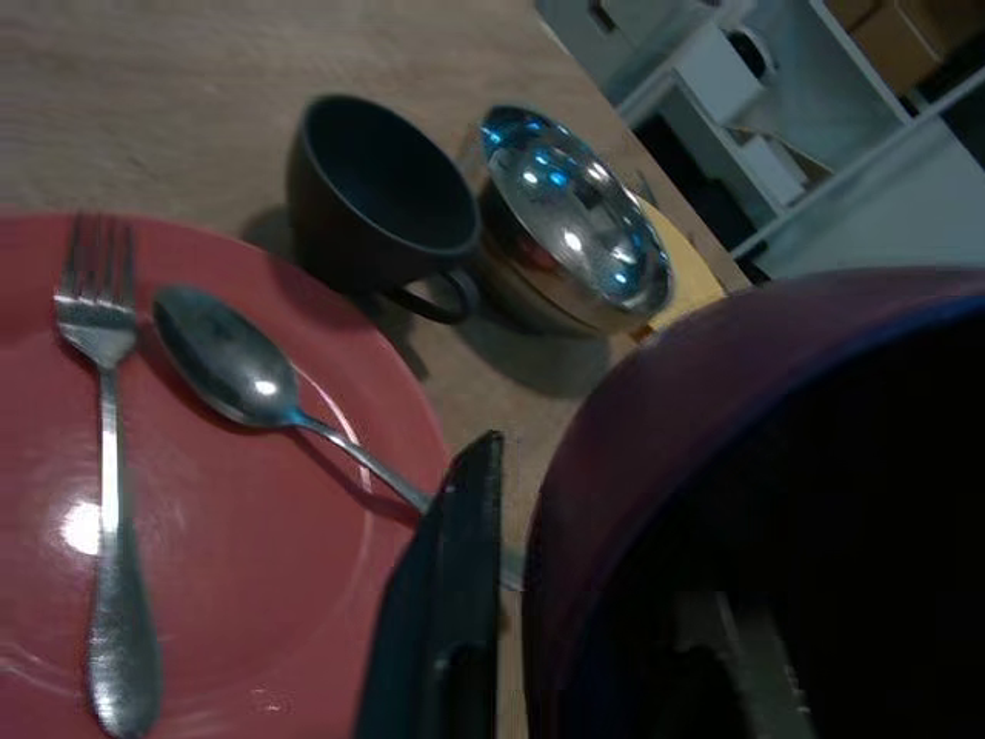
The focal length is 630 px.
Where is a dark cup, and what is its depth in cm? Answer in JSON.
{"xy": [419, 207], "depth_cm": 33.5}
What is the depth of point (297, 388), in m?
0.259
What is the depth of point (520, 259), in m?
0.355
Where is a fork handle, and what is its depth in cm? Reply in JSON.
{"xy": [125, 653], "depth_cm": 18.1}
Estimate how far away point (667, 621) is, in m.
0.068
